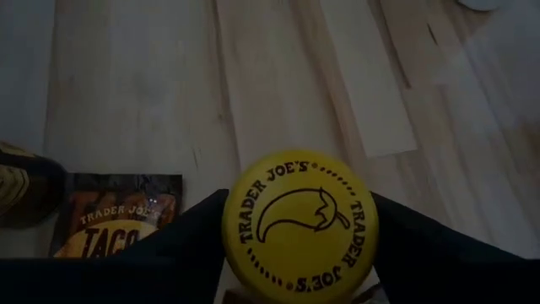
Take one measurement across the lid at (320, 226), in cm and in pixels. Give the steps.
True span: about 4.7 cm
Edge pixels: (223, 226), (377, 226)
Span in pixels = 377 - 223 = 154 px
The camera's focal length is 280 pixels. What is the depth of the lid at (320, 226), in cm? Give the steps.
Depth = focal length * true span / span in pixels = 280 * 4.7 / 154 = 8.5 cm
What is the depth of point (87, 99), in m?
0.21
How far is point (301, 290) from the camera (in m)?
0.08
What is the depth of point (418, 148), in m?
0.21
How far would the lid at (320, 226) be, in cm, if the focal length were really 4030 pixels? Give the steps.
Depth = focal length * true span / span in pixels = 4030 * 4.7 / 154 = 123.0 cm
